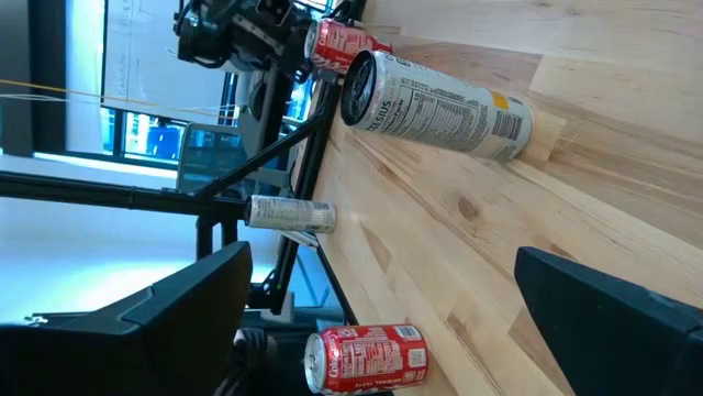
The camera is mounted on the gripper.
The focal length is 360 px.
Prompt: Discarding the one that sits higher in the picture, which of the red can at [365, 359] or the pale can at [406, 102] is kept?
Response: The red can.

Prompt: Scanning upward from the bottom edge of the image, which of the red can at [365, 359] or the pale can at [406, 102] do you hit last?
Response: The pale can.

